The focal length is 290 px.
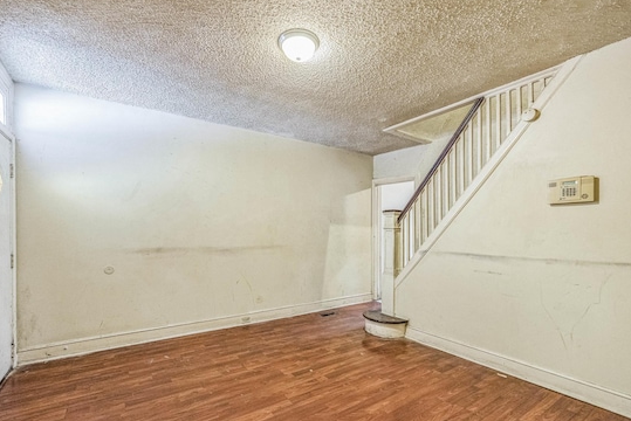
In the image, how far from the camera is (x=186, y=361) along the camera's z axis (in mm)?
2705

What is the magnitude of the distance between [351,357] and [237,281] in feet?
5.84

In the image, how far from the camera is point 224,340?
3.24m

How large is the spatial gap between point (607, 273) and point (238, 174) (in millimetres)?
3718

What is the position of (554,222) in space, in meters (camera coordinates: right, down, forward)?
(1.90, 0.11, 2.36)

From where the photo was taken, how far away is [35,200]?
8.94 ft

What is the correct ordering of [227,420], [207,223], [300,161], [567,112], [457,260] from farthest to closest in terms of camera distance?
[300,161] → [207,223] → [457,260] → [567,112] → [227,420]

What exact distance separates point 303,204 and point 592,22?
3386mm

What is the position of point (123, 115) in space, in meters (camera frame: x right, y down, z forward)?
(-2.08, -1.02, 3.19)

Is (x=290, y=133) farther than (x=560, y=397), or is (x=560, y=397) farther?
(x=290, y=133)

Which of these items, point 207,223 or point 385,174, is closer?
point 207,223

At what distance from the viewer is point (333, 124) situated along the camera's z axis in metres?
3.78

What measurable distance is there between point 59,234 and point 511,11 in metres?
4.05

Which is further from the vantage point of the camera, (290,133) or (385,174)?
(385,174)

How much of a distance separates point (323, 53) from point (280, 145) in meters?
2.14

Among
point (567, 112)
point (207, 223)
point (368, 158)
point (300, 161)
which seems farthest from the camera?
point (368, 158)

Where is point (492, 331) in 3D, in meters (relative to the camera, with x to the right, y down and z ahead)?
(1.63, 1.12, 2.67)

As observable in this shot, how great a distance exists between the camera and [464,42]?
2160 mm

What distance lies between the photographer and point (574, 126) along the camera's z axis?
2.30 meters

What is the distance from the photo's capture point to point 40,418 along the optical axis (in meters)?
1.84

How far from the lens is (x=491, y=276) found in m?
2.72

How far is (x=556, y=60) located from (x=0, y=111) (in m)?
4.54

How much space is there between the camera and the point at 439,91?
115 inches
